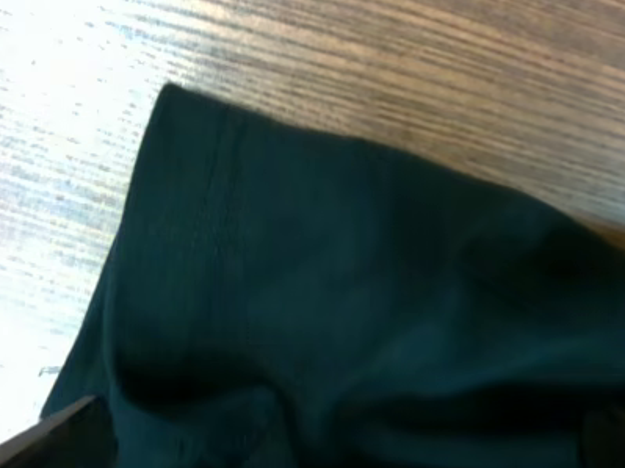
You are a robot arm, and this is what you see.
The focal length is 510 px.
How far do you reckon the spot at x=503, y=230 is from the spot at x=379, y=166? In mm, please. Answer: roughly 39mm
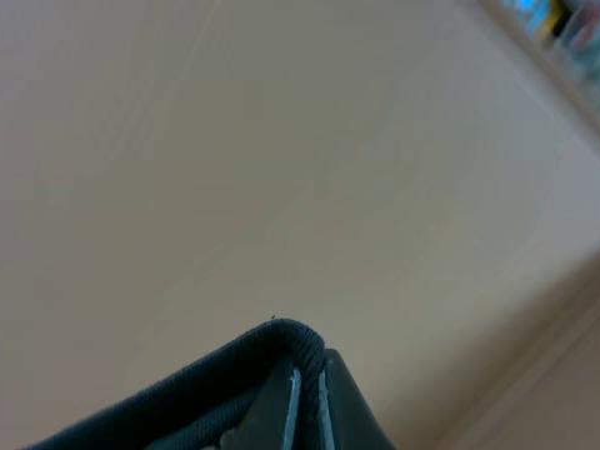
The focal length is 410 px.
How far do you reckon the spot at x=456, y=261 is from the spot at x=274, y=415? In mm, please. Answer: roughly 578mm
